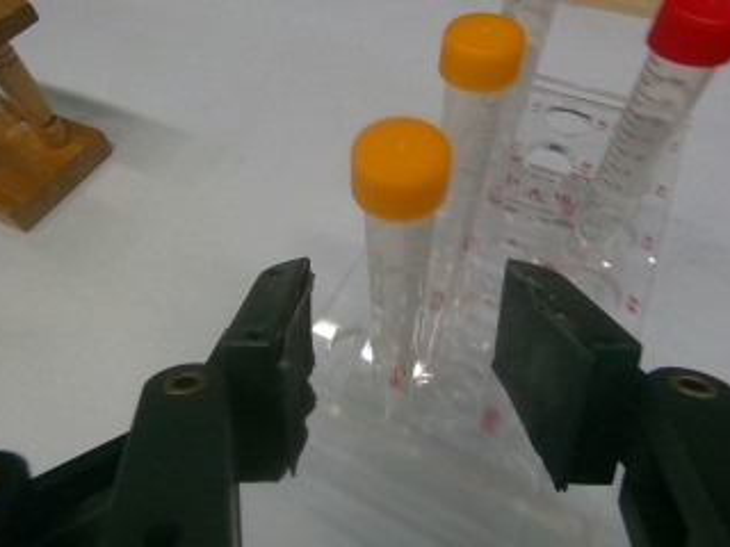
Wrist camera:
Please report the distance between the lens and the spot at (306, 290). (in cm)
=> 9.4 cm
Could you estimate how far the spot at (322, 288) is from the camera? (in cm)
=> 22.6 cm
What's the distance to the spot at (153, 286) from the camera position? (in cm)
=> 22.8 cm
Tell me the distance from the viewpoint to the spot at (541, 172). (in cm)
=> 16.7 cm
What's the z-distance of the spot at (327, 162) from the camera? (in cm)
=> 27.3 cm
Kindly provide the distance between the spot at (153, 286) and the spot at (703, 64). (in cm)
=> 21.8 cm
Estimate the distance from the camera to the spot at (703, 64). (in cm)
=> 12.1 cm
